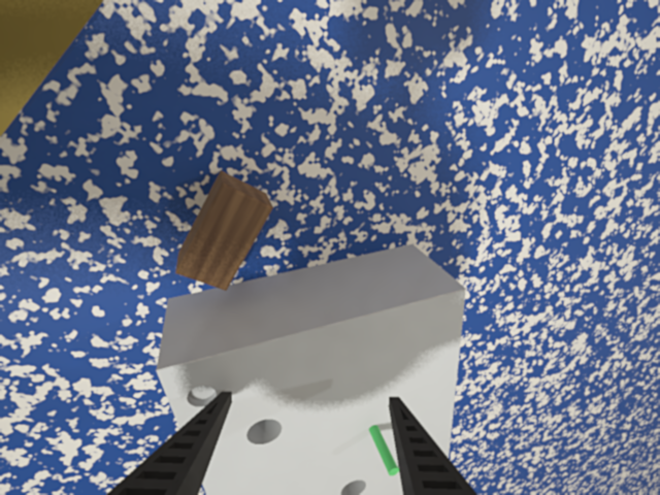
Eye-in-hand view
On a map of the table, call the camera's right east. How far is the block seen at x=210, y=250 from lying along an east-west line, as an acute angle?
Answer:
~57 degrees
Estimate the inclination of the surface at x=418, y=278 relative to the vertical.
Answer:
~0 degrees
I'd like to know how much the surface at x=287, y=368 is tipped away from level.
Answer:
~0 degrees
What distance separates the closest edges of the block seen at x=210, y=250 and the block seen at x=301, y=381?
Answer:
~1.1 centimetres
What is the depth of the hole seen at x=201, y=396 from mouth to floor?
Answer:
~0.4 centimetres
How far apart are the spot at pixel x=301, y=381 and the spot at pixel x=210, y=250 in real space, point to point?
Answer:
~7.6 centimetres
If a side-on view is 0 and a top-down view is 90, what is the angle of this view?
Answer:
~60 degrees
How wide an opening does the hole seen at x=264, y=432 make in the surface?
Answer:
~1.8 centimetres
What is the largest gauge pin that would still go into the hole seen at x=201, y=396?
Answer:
~1.2 centimetres
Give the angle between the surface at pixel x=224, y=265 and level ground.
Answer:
~0 degrees
